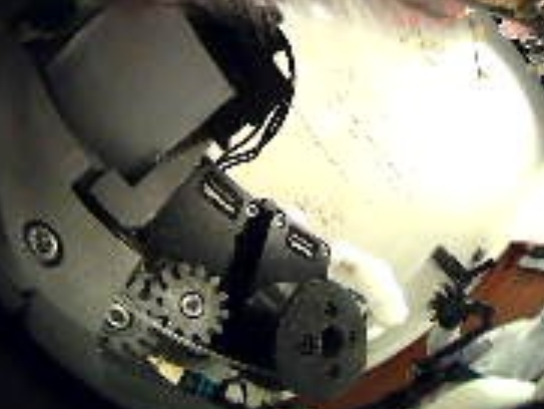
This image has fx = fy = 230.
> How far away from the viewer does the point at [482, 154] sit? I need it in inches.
49.8
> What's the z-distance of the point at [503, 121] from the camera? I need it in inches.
47.3
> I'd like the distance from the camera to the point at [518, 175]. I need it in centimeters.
128.5
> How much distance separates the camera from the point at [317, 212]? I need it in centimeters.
140.8
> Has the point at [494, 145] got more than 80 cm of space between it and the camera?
Yep.
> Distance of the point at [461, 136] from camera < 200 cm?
Yep.
